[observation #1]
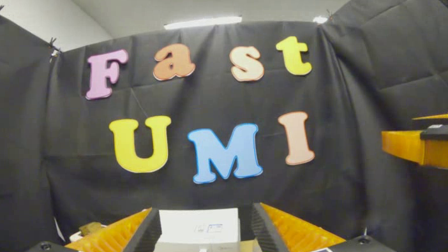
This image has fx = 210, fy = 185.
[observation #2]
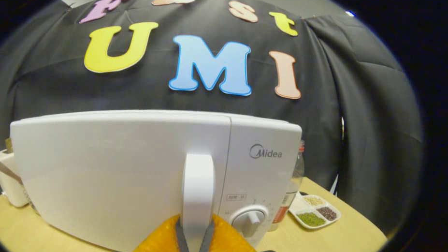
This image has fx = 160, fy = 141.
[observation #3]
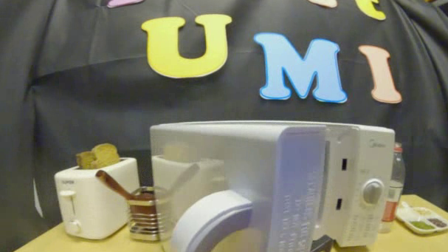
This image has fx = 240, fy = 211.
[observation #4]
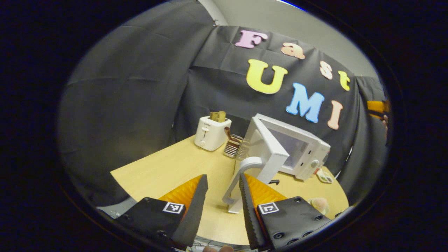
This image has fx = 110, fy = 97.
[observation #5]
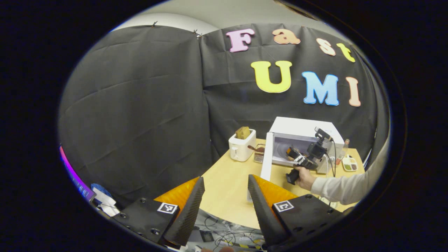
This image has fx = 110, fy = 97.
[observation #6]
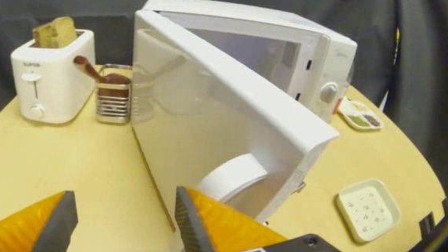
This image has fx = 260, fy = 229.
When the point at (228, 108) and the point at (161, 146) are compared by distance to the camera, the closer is the point at (228, 108).
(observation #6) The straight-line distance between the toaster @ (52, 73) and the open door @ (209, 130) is 349 mm.
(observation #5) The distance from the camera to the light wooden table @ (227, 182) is 582 mm.
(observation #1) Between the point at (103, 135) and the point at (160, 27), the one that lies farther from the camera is the point at (160, 27).
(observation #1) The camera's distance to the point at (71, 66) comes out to 1102 mm.
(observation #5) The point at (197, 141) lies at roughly 1053 mm from the camera.
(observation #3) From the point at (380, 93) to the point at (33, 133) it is 1517 mm.
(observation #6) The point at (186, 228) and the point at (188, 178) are 137 mm apart.
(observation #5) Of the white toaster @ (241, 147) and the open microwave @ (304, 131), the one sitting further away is the white toaster.
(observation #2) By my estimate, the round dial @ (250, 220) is 128 mm from the camera.
